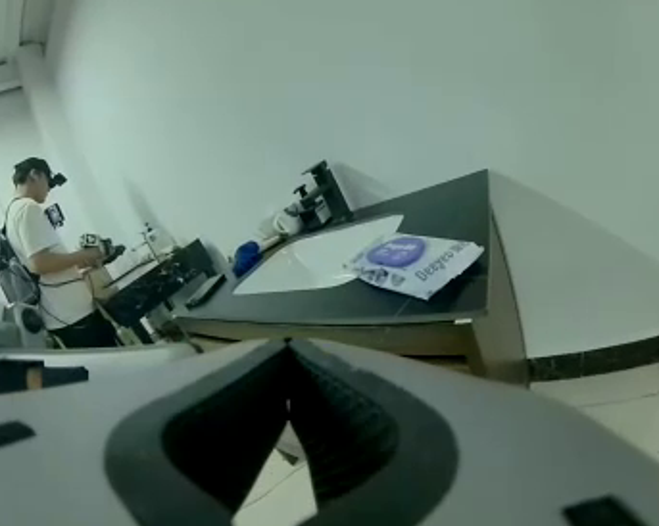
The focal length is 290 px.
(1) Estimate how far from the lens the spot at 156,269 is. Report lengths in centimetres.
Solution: 114.2 cm.
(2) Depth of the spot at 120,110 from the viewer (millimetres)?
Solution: 1156 mm.
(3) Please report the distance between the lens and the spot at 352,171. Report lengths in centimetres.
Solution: 79.9 cm.
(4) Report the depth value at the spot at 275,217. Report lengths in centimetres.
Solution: 91.3 cm.
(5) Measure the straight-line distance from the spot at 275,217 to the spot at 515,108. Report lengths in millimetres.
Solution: 727 mm.
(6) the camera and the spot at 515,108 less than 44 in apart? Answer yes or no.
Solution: Yes.
